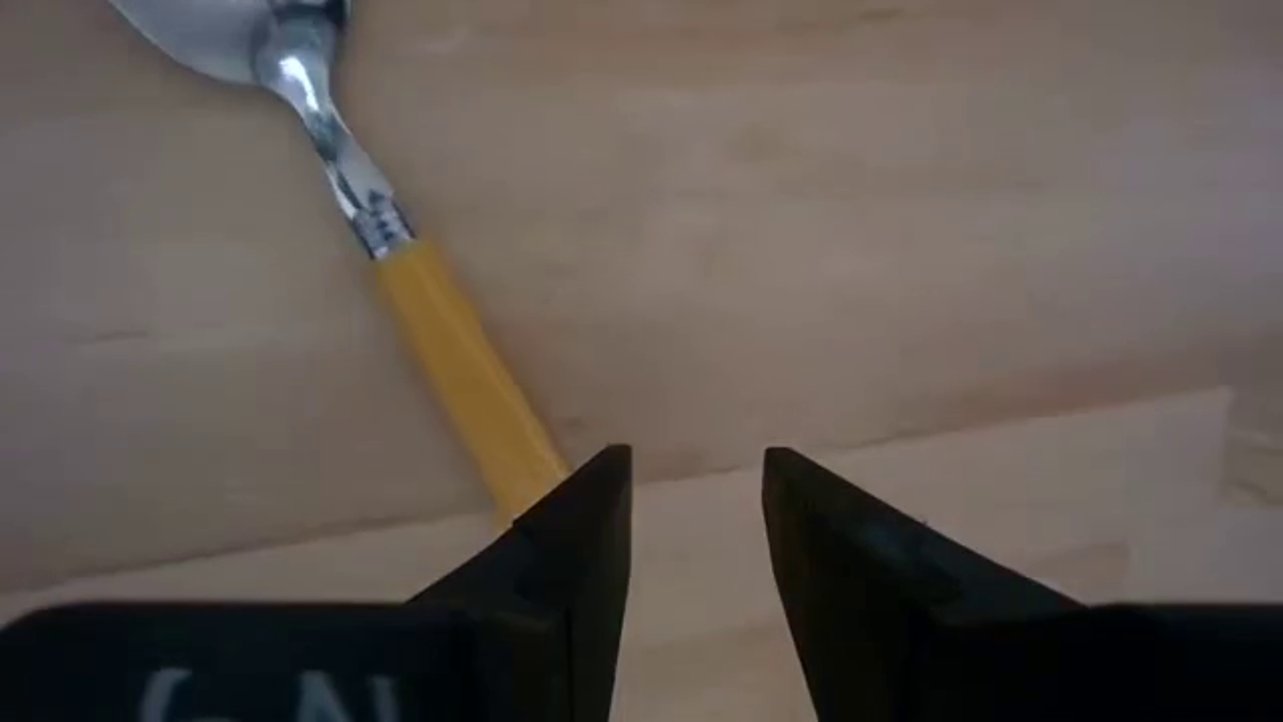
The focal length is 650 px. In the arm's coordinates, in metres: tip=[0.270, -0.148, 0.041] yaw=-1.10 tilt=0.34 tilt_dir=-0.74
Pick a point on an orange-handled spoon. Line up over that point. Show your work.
Orange-handled spoon: pixel (434, 343)
Spot straight below the gripper: (622, 399)
Offset right in the picture ≈ -0.042 m
Offset up in the picture ≈ 0.016 m
Picture right, in the arm's axes = (cos(yaw), sin(yaw)) = (cos(-1.10), sin(-1.10)) = (0.454, -0.891)
Picture up, in the arm's axes = (-sin(yaw), cos(yaw)) = (0.891, 0.454)
Move = offset right × picture right + offset up × picture up = -0.042 × (0.454, -0.891) + 0.016 × (0.891, 0.454) = (-0.005, 0.045) m
Goal = tip + move = (0.270, -0.148) + (-0.005, 0.045) = (0.265, -0.103) m
Length of the move = √((-0.005)² + 0.045²) = 0.045 m
Lined up before moving (within 0.02 m)? 0.045 ≥ 0.02, so no
